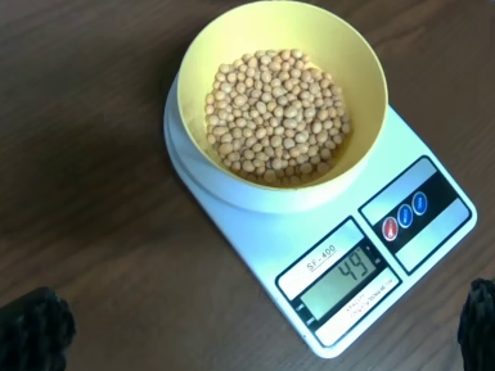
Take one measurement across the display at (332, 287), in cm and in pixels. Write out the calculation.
Real size ≈ 5.1 cm
Edge pixels: (309, 308), (367, 256)
Size in the image = sqrt((367 - 309)^2 + (308 - 256)^2) = 78 px
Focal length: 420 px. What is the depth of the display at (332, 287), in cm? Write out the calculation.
Distance = focal length * real size / size in the image = 420 * 5.1 / 78 = 27.5 cm
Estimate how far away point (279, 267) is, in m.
0.263
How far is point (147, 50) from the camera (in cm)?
33.0
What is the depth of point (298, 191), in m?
0.234
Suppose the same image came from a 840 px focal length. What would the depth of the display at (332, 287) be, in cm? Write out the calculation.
Distance = focal length * real size / size in the image = 840 * 5.1 / 78 = 54.9 cm
